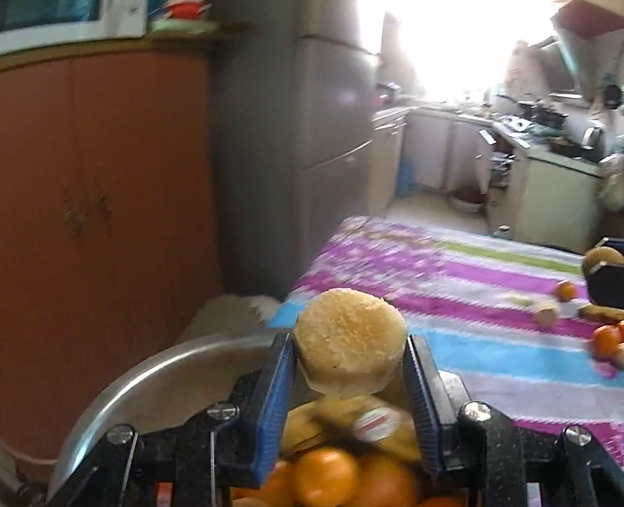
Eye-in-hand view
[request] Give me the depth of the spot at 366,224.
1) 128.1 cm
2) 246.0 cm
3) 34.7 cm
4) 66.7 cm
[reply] 4
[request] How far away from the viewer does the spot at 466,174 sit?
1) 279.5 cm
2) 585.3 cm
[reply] 1
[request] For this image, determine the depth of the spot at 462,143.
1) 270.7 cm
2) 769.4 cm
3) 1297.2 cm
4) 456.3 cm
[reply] 1
